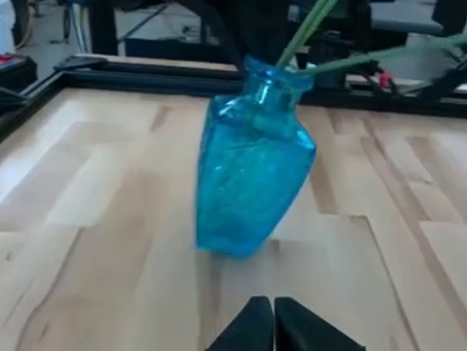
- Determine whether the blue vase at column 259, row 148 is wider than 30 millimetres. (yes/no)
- yes
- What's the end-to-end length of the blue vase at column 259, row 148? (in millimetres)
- It comes to about 120 millimetres.
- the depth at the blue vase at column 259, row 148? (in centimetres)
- Roughly 25.7 centimetres.
